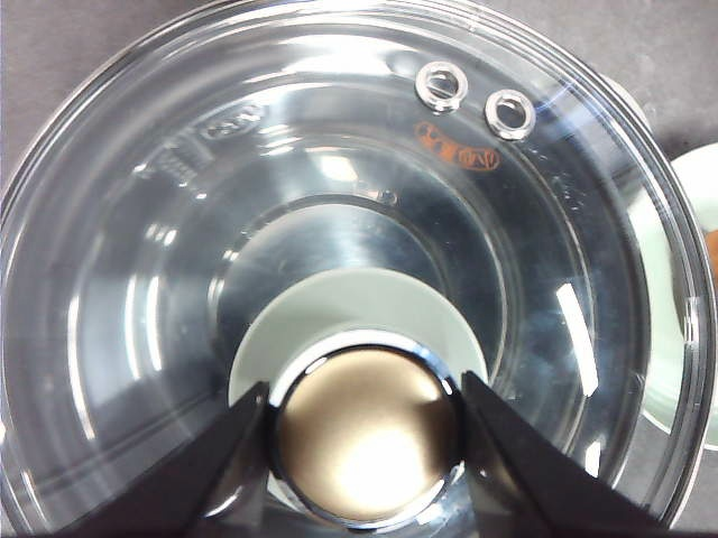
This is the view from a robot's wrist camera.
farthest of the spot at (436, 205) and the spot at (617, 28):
the spot at (617, 28)
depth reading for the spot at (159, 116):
0.187 m
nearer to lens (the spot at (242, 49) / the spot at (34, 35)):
the spot at (242, 49)
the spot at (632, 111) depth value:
0.182 m
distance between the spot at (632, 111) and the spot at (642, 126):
0.006 m
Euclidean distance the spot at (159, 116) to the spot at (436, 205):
0.139 m
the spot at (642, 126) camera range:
0.183 m
